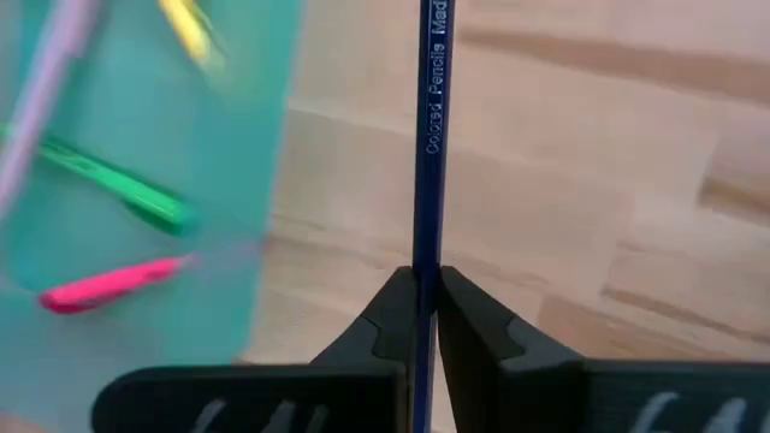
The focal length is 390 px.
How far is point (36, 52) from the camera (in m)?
0.220
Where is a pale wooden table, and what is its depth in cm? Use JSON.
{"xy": [578, 206], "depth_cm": 17.0}
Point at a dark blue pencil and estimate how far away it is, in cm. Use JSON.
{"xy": [432, 132], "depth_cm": 9.0}
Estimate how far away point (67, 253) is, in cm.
22.9
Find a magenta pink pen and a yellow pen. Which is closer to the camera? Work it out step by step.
Magenta pink pen: at (108, 285), depth ~ 21.4 cm
Yellow pen: at (187, 28), depth ~ 18.7 cm
Depths: 18.7 < 21.4
Closer to the camera: yellow pen
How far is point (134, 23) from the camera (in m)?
0.210
